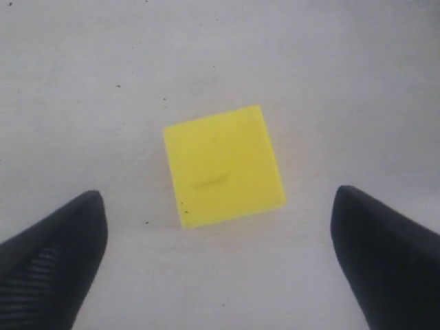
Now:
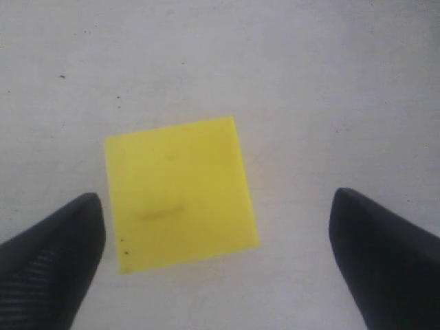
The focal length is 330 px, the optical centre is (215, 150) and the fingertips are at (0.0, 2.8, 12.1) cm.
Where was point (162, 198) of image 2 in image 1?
[210, 172]
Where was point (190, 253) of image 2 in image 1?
[234, 211]
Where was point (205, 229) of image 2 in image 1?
[244, 193]
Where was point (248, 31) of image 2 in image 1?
[267, 34]
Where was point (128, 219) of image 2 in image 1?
[186, 188]
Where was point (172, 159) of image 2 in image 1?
[216, 142]
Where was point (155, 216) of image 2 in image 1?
[205, 185]
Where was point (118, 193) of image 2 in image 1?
[177, 170]
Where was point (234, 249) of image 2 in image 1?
[267, 208]
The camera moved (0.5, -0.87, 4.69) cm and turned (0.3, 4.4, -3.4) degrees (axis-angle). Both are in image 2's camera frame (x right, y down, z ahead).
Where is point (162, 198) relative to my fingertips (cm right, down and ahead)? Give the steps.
Same point in image 1: (210, 172)
Lens distortion: small
Corrected for the turn = (210, 172) rotated by (-0.3, -4.4, 3.4) degrees = (183, 173)
Parallax in y = 173 - 198 = -25 px
Pixels from centre = 173 - 150 = 23 px
Depth = (focal length * move down - pixels from centre * move ahead) / parallax = (330 * (-0.87) - 23 * 4.69) / (-25) = (-287.1 - 107.87) / (-25) = -394.97 / (-25) = 15.8 cm
Right of the camera = (x - centre x) * depth / focal length = (162 - 215) * 15.8 / 330 = -2.5 cm
Down from the camera = (y - centre y) * depth / focal length = (198 - 150) * 15.8 / 330 = 2.3 cm
Offset = (right, down, depth) - fingertips = (-2.5, 2.3, 15.8) - (0.0, 2.8, 12.1) = (-2.5, -0.5, 3.7) cm
Between the fingers? no
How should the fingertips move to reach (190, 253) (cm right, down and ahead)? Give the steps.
Same point in image 1: (234, 211)
Lens distortion: small
Corrected for the turn = (234, 211) rotated by (-0.3, -4.4, 3.4) degrees = (205, 213)
Parallax in y = 213 - 253 = -40 px
Pixels from centre = 213 - 150 = 63 px
Depth = (focal length * move down - pixels from centre * move ahead) / parallax = (330 * (-0.87) - 63 * 4.69) / (-40) = (-287.1 - 295.47) / (-40) = -582.57 / (-40) = 14.6 cm
Right of the camera = (x - centre x) * depth / focal length = (190 - 215) * 14.6 / 330 = -1.1 cm
Down from the camera = (y - centre y) * depth / focal length = (253 - 150) * 14.6 / 330 = 4.6 cm
Offset = (right, down, depth) - fingertips = (-1.1, 4.6, 14.6) - (0.0, 2.8, 12.1) = (-1.1, 1.8, 2.5) cm
Between the fingers? no
